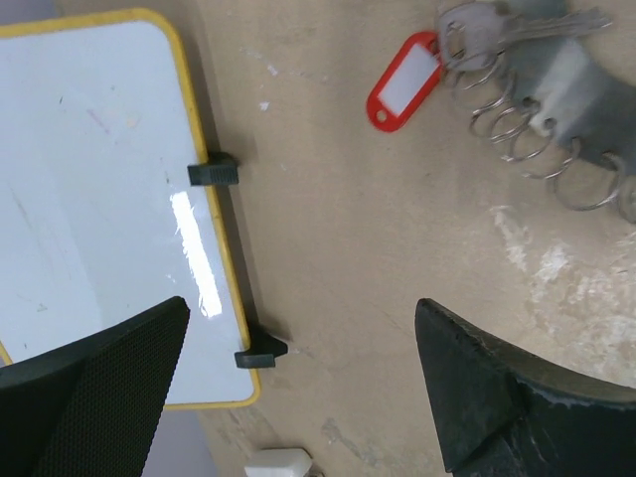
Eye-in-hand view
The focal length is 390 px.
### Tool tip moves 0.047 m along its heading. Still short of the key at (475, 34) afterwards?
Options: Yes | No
Yes

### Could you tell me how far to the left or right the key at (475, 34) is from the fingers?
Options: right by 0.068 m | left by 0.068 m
right by 0.068 m

